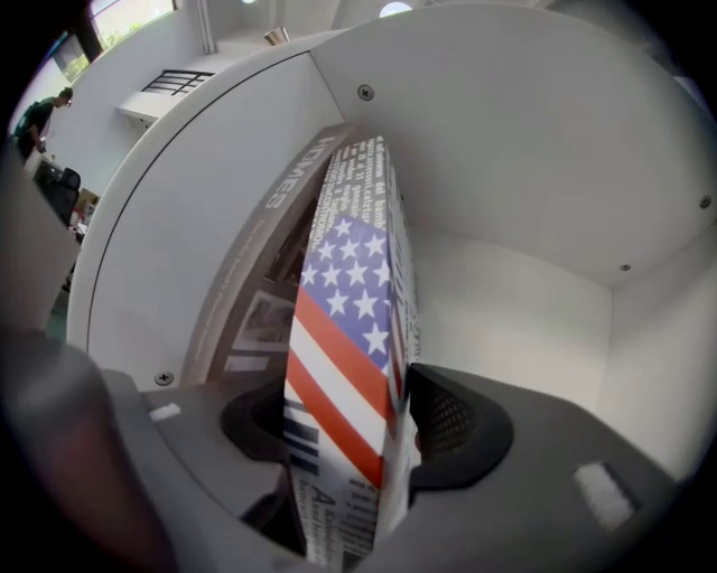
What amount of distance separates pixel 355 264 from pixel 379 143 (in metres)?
0.096

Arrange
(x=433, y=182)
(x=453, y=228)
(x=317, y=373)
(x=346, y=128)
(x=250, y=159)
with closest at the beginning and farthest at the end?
(x=317, y=373)
(x=250, y=159)
(x=346, y=128)
(x=433, y=182)
(x=453, y=228)

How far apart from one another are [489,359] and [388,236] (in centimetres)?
18.8

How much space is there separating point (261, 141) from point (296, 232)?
7.3 centimetres

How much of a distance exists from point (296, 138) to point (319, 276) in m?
0.121

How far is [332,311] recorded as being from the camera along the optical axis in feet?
0.209

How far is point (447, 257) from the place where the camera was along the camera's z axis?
20.7 cm

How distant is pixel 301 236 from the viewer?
99mm

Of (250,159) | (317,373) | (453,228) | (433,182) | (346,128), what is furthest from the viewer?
(453,228)

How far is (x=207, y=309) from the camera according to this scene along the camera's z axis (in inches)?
3.20

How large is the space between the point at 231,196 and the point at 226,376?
11.5 cm

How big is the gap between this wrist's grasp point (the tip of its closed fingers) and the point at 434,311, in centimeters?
13.1

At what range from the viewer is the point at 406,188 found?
18.8 cm

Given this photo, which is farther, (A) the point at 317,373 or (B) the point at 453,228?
(B) the point at 453,228

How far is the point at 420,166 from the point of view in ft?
0.497

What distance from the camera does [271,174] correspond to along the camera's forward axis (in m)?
0.101

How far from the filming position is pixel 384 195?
0.077 metres

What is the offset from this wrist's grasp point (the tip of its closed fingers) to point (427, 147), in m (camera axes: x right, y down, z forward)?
(0.071, -0.182, 0.022)

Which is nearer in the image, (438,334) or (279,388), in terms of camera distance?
(279,388)

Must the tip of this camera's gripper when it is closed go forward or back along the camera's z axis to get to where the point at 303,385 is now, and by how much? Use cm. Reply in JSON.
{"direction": "back", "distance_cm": 5.1}

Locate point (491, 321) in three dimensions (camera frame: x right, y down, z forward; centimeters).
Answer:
(15.1, 4.4, 16.4)

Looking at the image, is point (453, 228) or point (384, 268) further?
point (453, 228)

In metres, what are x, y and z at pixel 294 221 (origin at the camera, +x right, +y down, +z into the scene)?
(-0.038, -0.036, 0.092)

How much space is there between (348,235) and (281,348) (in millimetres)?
89

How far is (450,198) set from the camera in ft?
0.564

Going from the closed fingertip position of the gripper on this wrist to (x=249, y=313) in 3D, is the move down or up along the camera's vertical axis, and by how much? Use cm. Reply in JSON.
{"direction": "up", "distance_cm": 3.6}

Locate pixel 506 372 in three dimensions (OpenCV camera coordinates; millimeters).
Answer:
(162, 98, 139)
